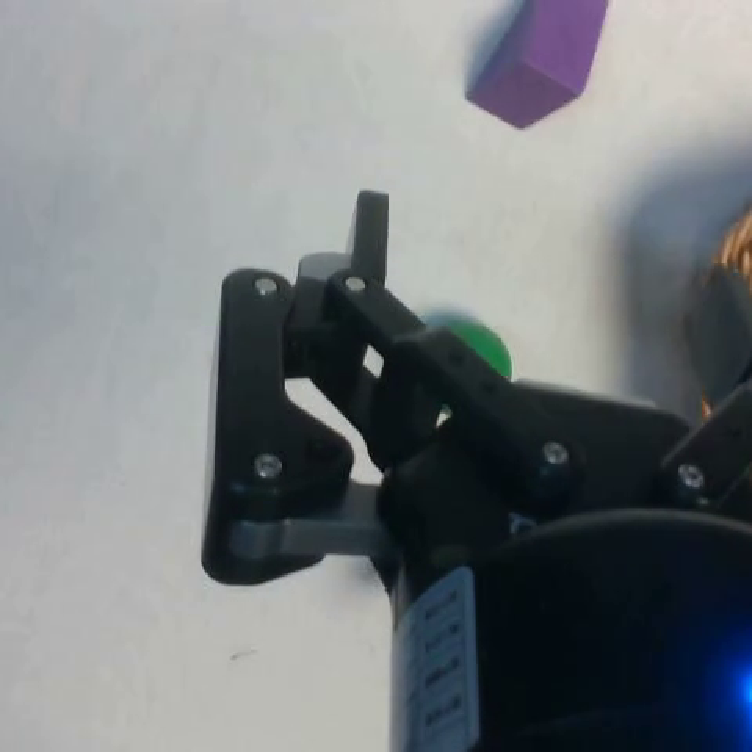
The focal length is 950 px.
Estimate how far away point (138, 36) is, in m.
0.340
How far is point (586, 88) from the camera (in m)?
0.373
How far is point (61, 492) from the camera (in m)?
0.470
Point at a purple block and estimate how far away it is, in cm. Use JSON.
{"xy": [542, 54], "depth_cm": 33.5}
